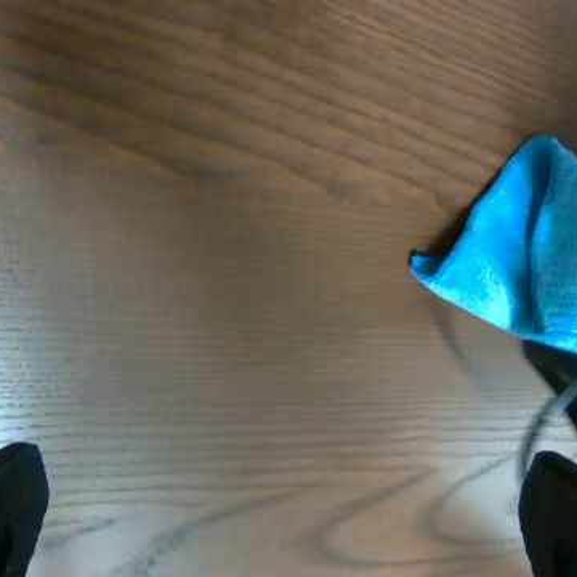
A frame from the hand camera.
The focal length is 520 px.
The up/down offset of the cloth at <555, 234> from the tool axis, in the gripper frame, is 5.3 centimetres down.
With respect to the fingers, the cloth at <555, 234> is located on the right.
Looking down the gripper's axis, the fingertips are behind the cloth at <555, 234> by 27.2 centimetres.
